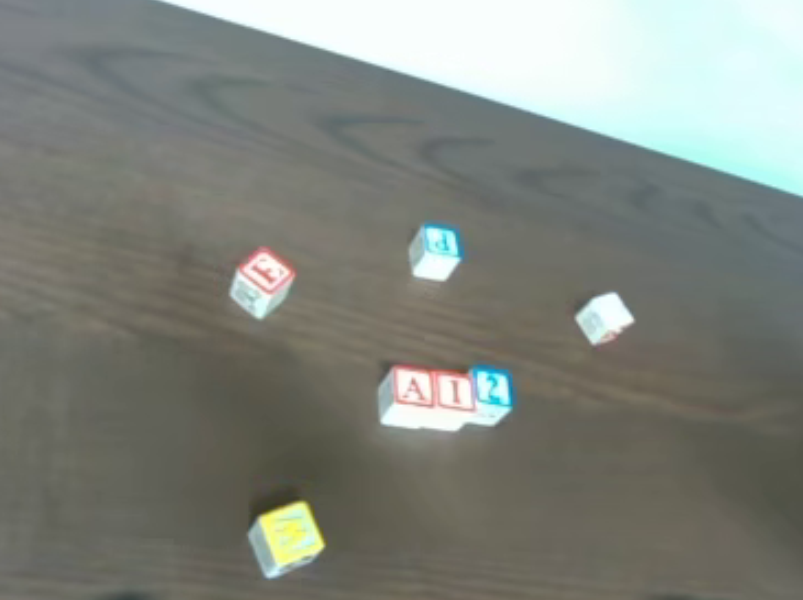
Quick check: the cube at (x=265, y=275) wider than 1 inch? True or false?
true

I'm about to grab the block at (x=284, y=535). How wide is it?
1.4 inches

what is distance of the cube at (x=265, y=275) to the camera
18.9 inches

